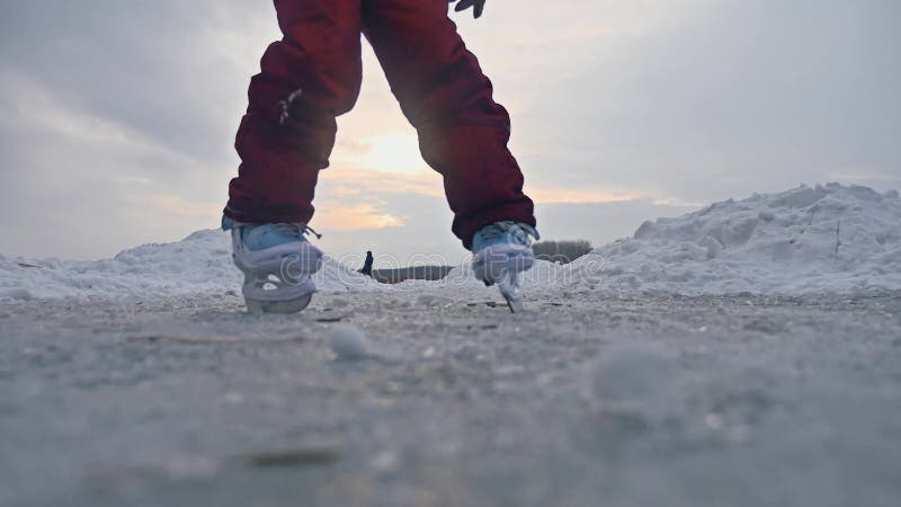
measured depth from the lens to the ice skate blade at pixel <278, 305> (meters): 1.69
